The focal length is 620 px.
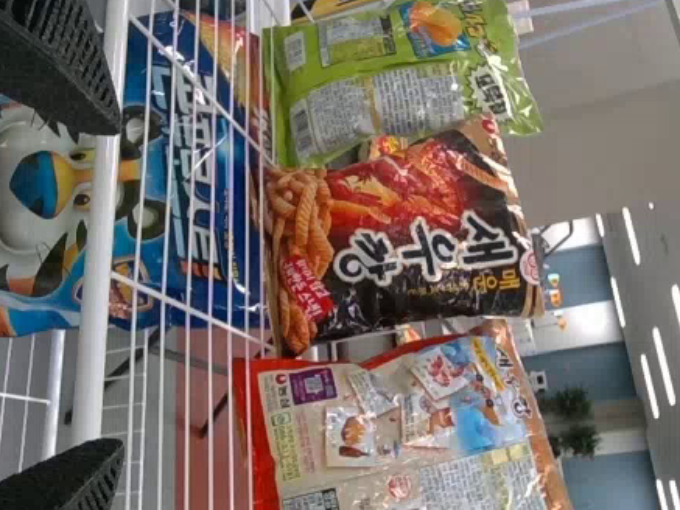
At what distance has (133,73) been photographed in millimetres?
516

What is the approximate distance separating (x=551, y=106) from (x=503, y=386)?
1450 mm

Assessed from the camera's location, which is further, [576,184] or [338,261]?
[576,184]

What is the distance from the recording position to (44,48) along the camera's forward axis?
0.420 ft

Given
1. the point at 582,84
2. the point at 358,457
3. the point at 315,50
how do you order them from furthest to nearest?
the point at 582,84 → the point at 315,50 → the point at 358,457

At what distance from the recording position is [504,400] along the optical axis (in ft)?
1.381

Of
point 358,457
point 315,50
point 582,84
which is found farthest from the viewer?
point 582,84

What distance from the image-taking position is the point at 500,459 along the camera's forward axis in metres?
0.400

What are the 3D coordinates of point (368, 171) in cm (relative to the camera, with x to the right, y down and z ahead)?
(2.1, -6.2, 46.2)

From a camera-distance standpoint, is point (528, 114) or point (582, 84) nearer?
point (528, 114)

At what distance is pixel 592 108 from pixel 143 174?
4.969 ft

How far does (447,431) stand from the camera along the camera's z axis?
399mm

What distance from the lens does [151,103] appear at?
1.678ft

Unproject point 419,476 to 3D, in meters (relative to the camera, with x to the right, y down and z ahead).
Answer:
(0.050, 0.141, 0.381)

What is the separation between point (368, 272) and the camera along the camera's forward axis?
17.28 inches

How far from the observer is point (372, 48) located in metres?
0.523

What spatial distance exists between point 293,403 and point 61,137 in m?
0.289

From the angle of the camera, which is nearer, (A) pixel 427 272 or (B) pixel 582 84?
(A) pixel 427 272

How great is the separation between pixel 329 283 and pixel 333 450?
0.387ft

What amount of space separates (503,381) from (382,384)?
0.290 feet

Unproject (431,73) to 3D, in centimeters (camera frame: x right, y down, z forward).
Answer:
(7.6, -14.9, 50.8)

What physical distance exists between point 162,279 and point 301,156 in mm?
153

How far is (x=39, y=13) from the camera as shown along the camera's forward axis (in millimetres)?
125
